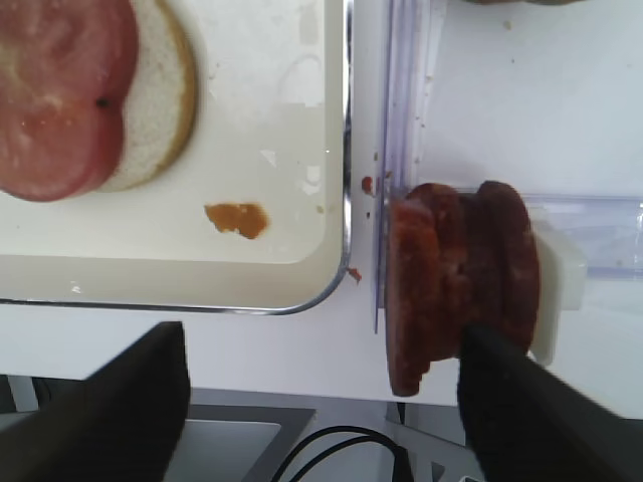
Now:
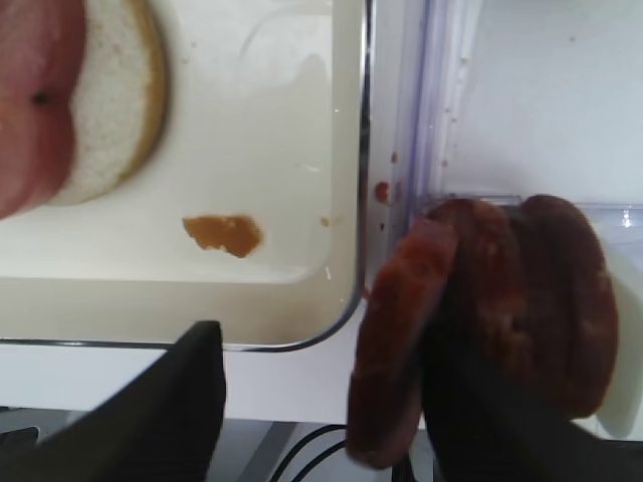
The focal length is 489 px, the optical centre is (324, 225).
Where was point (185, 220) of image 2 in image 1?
[206, 207]
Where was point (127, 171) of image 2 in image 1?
[163, 162]
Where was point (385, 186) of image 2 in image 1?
[369, 179]
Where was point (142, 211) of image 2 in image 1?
[171, 199]
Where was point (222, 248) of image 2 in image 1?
[236, 231]
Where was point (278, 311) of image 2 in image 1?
[281, 284]
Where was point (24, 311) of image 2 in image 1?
[71, 282]
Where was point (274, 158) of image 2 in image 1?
[279, 155]
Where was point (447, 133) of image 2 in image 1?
[418, 135]
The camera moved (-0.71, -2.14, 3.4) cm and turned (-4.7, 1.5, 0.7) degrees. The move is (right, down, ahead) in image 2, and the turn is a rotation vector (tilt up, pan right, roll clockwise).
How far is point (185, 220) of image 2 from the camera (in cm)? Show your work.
Same point in image 1: (206, 207)
Lens distortion: small
With the camera's turn undone = (206, 207) rotated by (4.7, -1.5, -0.7) degrees = (191, 168)
Shift in y = 168 - 220 = -52 px
Pixels from centre = 168 - 225 = -57 px
Depth = (focal length * move down - pixels from centre * move ahead) / shift = (489 * (-2.14) - (-57) * 3.4) / (-52) = (-1046.46 - (-193.8)) / (-52) = -852.66 / (-52) = 16.4 cm
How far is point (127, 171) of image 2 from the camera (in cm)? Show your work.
Same point in image 1: (163, 162)
Lens distortion: small
With the camera's turn undone = (163, 162) rotated by (4.7, -1.5, -0.7) degrees = (145, 122)
Shift in y = 122 - 171 = -49 px
Pixels from centre = 122 - 225 = -103 px
Depth = (focal length * move down - pixels from centre * move ahead) / shift = (489 * (-2.14) - (-103) * 3.4) / (-49) = (-1046.46 - (-350.2)) / (-49) = -696.26 / (-49) = 14.2 cm
